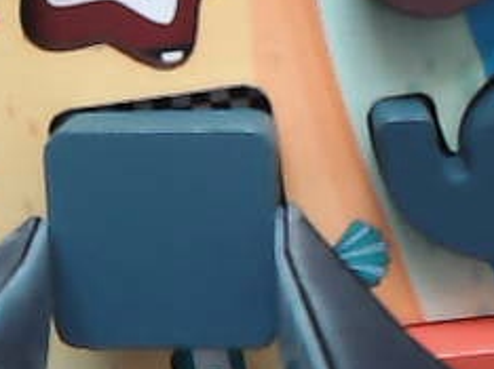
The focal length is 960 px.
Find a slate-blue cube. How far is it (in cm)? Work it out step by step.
Pixel: (161, 195)
Edges: (49, 228), (275, 228)
Size in pixels = 275 - 49 = 226 px
Physical size ≈ 3.0 cm
Distance from the camera = focal length · physical size / size in pixels = 960 · 3.0 / 226 = 12.7 cm
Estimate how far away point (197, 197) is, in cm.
12.4
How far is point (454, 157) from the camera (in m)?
0.14
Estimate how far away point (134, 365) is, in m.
0.17
